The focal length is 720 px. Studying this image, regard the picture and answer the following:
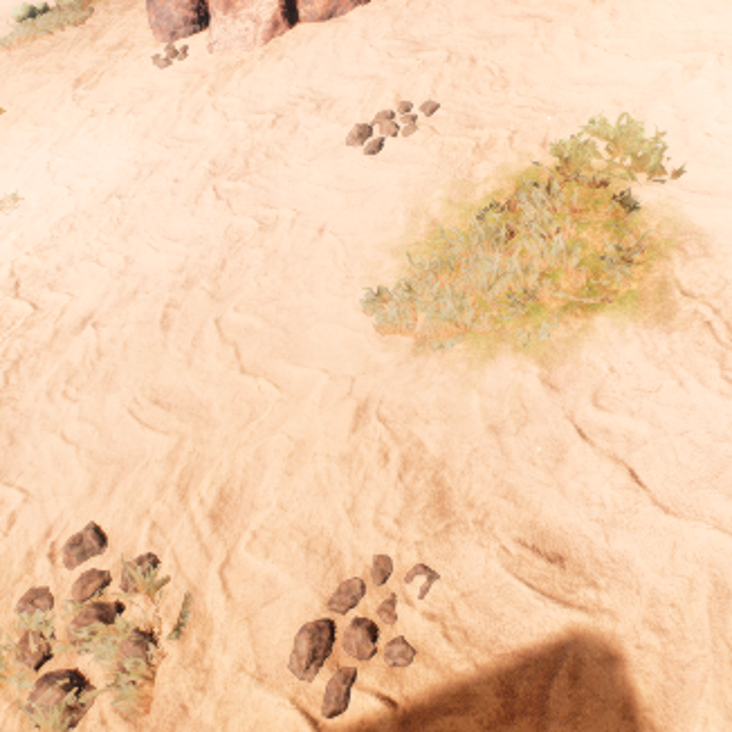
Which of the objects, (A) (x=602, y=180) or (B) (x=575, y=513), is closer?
(B) (x=575, y=513)

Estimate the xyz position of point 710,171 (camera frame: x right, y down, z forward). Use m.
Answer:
(1.76, -0.98, 3.37)

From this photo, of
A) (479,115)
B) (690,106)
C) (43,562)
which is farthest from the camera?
(479,115)

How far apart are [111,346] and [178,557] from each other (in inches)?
58.4

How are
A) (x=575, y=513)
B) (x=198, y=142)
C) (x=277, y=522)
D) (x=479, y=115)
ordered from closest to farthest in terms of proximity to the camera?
(x=575, y=513) < (x=277, y=522) < (x=479, y=115) < (x=198, y=142)

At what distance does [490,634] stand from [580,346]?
117 centimetres

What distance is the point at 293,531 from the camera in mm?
2907

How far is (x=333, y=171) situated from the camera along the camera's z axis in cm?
452

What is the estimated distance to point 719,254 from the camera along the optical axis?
3011mm

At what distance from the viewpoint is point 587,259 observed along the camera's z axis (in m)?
3.26

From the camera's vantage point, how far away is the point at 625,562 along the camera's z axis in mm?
2380

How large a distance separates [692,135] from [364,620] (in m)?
2.91

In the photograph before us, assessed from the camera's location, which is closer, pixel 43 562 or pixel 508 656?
pixel 508 656

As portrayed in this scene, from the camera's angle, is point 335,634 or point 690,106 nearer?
point 335,634

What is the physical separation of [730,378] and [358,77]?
389 centimetres

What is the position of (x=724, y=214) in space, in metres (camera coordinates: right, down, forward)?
(1.69, -0.71, 3.14)

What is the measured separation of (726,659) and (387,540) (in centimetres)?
113

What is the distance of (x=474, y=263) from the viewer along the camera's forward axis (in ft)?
11.0

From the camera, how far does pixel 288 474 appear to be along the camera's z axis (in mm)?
3067

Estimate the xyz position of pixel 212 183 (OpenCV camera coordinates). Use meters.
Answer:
(-1.04, -1.28, 4.95)

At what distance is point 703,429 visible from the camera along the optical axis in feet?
8.37

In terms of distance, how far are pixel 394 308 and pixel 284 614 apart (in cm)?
133

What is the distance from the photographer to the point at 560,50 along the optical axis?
15.2 feet
